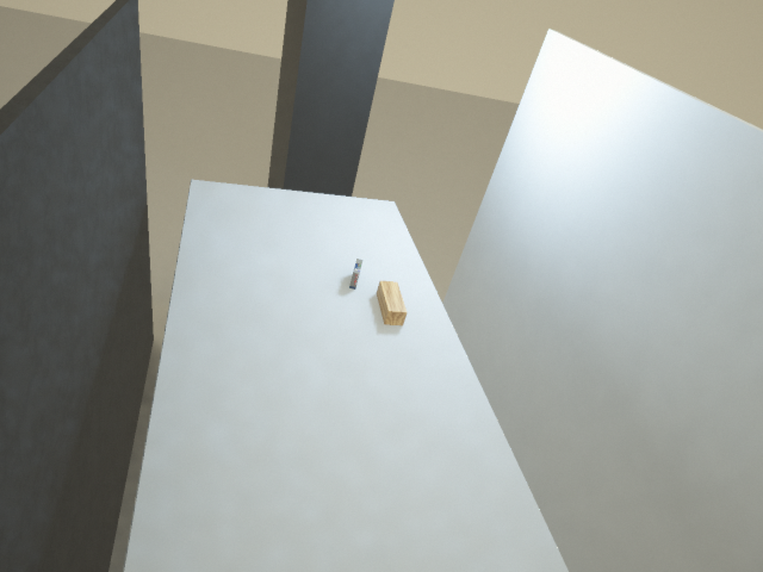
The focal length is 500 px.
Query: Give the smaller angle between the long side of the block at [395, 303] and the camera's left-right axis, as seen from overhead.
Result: Approximately 80 deg.
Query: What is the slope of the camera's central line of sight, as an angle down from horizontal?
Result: Approximately 35 deg.
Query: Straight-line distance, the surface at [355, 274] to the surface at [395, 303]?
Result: Approximately 11.8 cm.
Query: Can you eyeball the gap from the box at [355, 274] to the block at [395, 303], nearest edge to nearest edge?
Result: Approximately 4.8 cm.
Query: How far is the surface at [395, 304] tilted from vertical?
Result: Approximately 90 deg.
